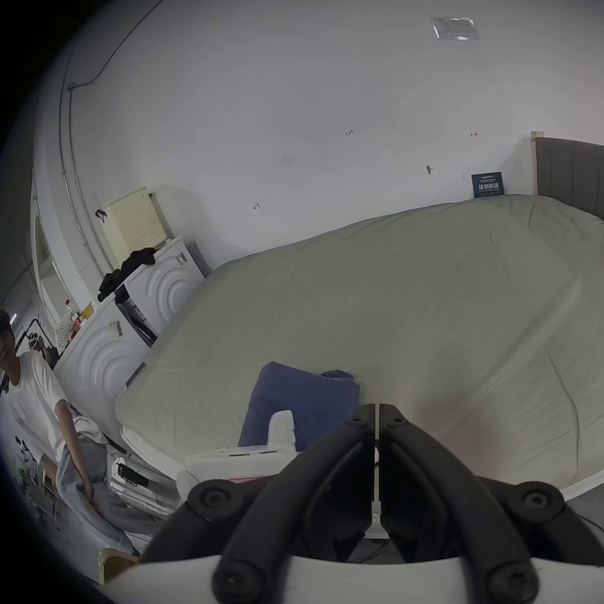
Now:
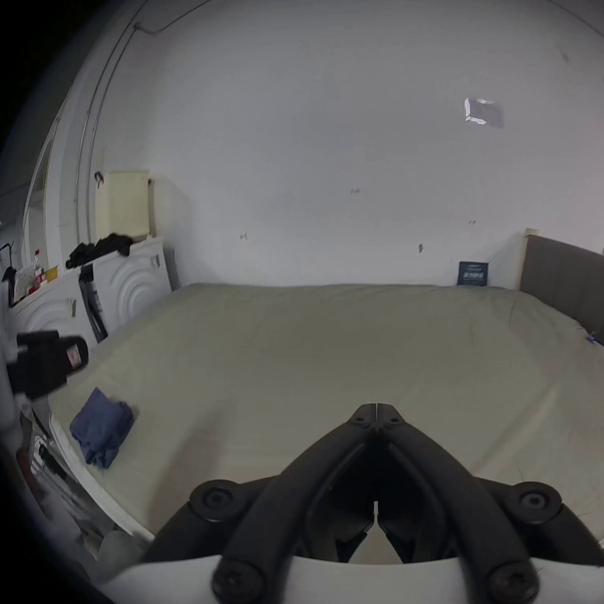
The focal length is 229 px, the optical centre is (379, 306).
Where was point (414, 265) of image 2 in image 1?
[426, 188]
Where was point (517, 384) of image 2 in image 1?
[540, 279]
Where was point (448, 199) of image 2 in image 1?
[444, 116]
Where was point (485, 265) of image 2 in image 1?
[498, 174]
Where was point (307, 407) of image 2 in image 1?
[345, 329]
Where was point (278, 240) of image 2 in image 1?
[289, 199]
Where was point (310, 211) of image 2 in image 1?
[311, 163]
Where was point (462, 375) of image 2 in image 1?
[485, 276]
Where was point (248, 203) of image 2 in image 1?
[250, 175]
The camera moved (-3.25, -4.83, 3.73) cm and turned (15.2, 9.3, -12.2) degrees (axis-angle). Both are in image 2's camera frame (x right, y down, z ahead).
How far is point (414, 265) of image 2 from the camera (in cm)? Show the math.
Same point in image 1: (426, 188)
Lens distortion: too large to triangulate
Depth ≈ 118.6 cm
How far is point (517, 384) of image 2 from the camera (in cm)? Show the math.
Same point in image 1: (540, 279)
Lens distortion: too large to triangulate
Depth ≈ 45.8 cm
